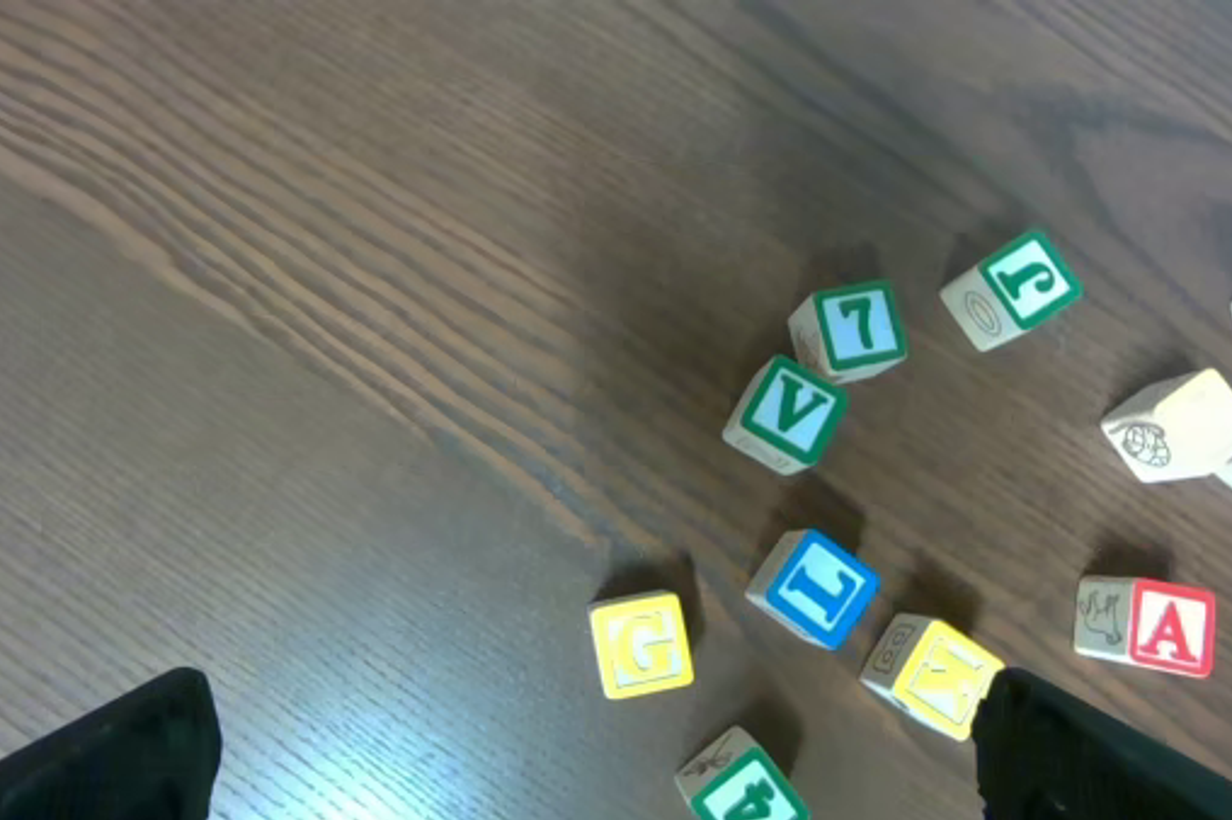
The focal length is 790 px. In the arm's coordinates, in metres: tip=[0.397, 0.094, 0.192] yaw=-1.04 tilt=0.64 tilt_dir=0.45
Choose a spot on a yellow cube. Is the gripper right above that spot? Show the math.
Yellow cube: at (636, 622)
Going straight down, the gripper lands at: (553, 624)
Offset right in the image ≈ 0.027 m
Offset up in the image ≈ 0.003 m
Image right, in the arm's axes = (cos(yaw), sin(yaw)) = (cos(-1.04), sin(-1.04)) = (0.506, -0.862)
Image up, in the arm's axes = (-sin(yaw), cos(yaw)) = (0.862, 0.506)
Move = offset right × image right + offset up × image up = 0.027 × (0.506, -0.862) + 0.003 × (0.862, 0.506) = (0.016, -0.022) m
New position = tip + move = (0.397, 0.094) + (0.016, -0.022) = (0.413, 0.072) m
Distance to move = √(0.016² + (-0.022)²) = 0.027 m
Lined up (within 0.02 m)? 0.027 ≥ 0.02, so no
